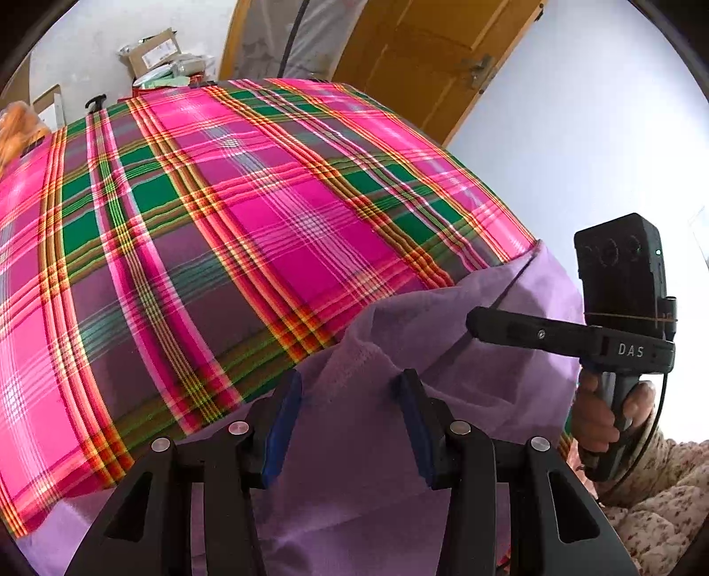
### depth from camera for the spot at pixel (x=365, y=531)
11.1 cm

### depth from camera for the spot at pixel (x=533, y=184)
97.4 cm

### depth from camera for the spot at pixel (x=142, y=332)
12.5 cm

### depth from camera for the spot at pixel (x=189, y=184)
18.8 cm

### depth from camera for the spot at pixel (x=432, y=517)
12.2 cm

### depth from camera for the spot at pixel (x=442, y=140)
100.6 cm

